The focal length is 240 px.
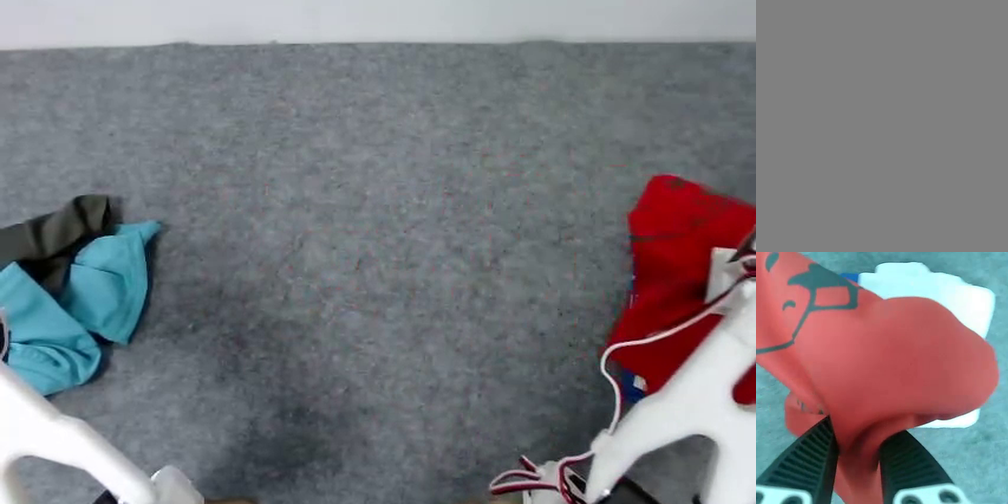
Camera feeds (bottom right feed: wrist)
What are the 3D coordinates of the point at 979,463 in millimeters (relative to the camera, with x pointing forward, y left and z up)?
(325, -132, -116)

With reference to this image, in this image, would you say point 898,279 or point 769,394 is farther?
point 769,394

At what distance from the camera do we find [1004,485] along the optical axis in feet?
1.095

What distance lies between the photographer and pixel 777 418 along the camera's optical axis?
10.63 inches

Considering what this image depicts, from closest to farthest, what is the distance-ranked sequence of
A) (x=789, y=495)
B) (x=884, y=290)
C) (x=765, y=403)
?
1. (x=789, y=495)
2. (x=884, y=290)
3. (x=765, y=403)

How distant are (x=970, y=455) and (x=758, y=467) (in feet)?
0.865

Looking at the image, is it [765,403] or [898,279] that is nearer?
[898,279]

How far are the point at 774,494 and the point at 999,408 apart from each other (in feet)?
1.053

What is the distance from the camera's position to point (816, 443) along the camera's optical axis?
0.101 meters

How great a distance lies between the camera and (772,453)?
0.886 ft

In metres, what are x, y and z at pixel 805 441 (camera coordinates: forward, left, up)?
(0.100, 0.033, -0.027)

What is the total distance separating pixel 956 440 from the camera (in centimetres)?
31.7

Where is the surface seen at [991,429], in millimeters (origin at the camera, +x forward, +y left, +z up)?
(326, -149, -70)

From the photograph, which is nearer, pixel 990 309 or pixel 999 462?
pixel 990 309

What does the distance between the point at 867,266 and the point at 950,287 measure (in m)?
0.106

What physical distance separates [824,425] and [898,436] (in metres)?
0.035

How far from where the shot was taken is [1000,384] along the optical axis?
32.5 centimetres

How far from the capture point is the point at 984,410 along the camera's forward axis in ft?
1.058

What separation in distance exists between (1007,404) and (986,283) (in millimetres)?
165

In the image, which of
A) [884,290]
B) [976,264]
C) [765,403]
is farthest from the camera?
[976,264]

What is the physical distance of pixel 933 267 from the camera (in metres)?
0.299

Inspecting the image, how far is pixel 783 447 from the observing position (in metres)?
0.272

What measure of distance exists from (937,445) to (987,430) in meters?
0.074
